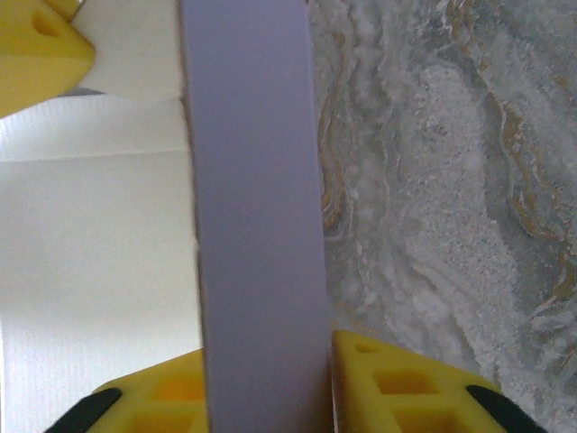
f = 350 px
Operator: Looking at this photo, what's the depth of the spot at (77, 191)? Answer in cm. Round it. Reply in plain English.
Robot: Relative to the camera, the spot at (77, 191) sits at a depth of 22 centimetres.
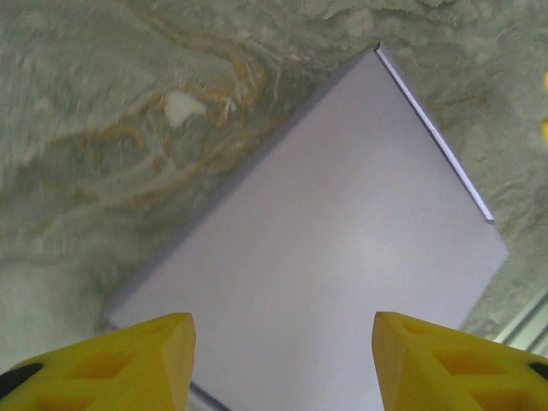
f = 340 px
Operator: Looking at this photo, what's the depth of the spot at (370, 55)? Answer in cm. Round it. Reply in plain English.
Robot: Relative to the camera, the spot at (370, 55) sits at a depth of 18 centimetres.
